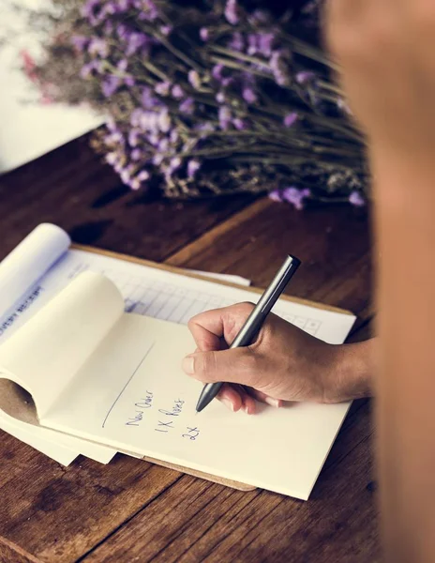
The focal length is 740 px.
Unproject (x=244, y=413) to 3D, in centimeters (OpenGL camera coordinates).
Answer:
(3, -15, -82)

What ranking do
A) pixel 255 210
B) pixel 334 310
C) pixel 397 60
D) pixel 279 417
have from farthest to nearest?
pixel 255 210
pixel 334 310
pixel 279 417
pixel 397 60

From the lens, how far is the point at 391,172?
1.02ft

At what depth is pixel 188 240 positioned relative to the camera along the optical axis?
3.94ft

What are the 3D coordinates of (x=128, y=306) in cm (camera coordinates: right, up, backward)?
(-12, -3, -103)

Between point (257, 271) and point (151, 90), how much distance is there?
42cm

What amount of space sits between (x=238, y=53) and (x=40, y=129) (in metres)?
1.85

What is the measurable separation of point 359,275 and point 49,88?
112cm

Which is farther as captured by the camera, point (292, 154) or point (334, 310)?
point (292, 154)

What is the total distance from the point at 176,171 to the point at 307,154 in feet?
0.83

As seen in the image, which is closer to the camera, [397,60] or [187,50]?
[397,60]

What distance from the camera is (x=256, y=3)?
1.59m

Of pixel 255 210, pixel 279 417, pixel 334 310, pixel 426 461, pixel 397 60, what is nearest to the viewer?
pixel 397 60

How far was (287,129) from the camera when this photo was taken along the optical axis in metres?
1.22

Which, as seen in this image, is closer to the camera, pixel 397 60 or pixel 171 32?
pixel 397 60

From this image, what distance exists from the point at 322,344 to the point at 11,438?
376mm

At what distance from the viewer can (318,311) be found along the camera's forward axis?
0.99 metres

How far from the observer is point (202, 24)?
136 cm

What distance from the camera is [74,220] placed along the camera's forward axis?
50.4 inches

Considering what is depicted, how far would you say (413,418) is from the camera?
1.08 feet

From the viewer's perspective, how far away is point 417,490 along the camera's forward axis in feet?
1.11

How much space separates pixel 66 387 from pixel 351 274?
0.46m

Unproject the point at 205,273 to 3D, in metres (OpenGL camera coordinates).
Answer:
(-0.02, 0.01, -1.11)
